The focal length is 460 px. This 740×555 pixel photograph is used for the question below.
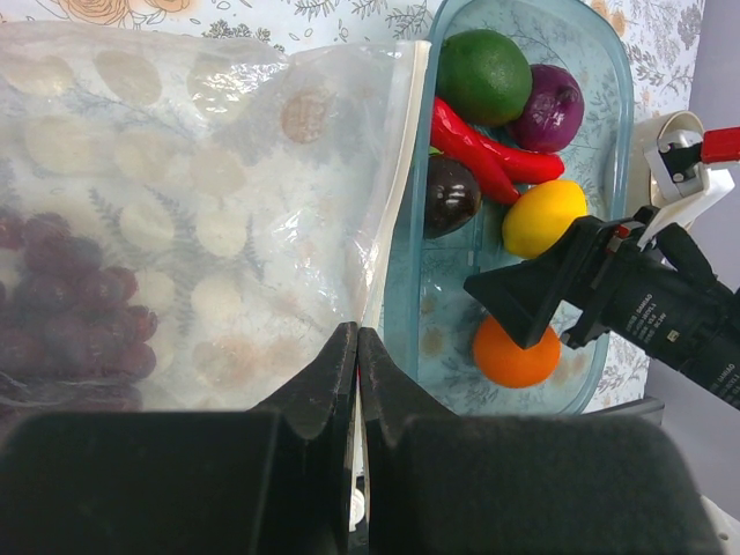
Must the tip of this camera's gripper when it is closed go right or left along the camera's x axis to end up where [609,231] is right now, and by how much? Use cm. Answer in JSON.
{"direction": "right", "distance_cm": 15.8}

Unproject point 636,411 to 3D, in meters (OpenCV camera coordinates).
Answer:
(0.412, 0.193, 0.671)

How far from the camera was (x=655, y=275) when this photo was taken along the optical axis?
28.7cm

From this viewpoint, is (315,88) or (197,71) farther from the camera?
(315,88)

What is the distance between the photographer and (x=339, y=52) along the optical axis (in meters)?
0.326

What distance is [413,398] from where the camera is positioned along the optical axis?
8.7cm

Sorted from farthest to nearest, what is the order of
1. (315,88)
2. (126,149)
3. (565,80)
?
(565,80) > (315,88) > (126,149)

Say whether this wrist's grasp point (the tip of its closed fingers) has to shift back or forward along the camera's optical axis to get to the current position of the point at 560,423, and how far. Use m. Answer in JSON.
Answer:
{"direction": "back", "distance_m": 0.116}

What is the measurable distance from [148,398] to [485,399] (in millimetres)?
327

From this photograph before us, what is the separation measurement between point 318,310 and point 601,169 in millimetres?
399

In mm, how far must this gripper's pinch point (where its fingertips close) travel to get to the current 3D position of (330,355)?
37

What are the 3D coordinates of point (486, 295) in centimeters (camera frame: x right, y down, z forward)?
(9.8, 1.1, 35.5)

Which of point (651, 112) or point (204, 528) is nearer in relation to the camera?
point (204, 528)

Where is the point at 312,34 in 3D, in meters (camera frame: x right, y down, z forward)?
(-0.034, -0.174, 0.317)

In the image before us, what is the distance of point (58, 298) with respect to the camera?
248 millimetres

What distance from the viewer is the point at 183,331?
295 millimetres

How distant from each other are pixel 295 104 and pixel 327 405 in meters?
0.279

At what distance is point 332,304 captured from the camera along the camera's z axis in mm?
356

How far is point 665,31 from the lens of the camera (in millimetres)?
571

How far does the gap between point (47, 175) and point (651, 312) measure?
1.209 ft

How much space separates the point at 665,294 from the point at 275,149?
272 millimetres

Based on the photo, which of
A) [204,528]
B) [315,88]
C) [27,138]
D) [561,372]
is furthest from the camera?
[561,372]

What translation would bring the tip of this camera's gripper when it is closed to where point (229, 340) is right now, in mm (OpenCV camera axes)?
(-90, 23, 165)

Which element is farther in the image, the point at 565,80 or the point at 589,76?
the point at 589,76

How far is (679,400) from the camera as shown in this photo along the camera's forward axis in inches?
27.54

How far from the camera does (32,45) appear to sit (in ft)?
0.770

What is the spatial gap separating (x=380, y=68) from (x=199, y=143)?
0.461 feet
